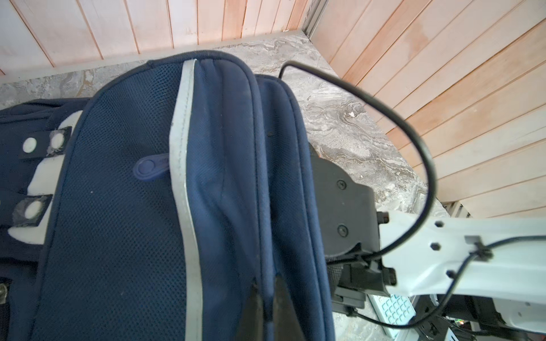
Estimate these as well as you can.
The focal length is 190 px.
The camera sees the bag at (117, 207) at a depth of 11.4 cm.
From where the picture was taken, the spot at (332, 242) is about 10.5 cm away.
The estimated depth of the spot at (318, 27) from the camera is 68.5 cm.
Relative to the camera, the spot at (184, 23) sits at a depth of 44.0 cm.
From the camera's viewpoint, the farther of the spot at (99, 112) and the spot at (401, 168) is the spot at (401, 168).
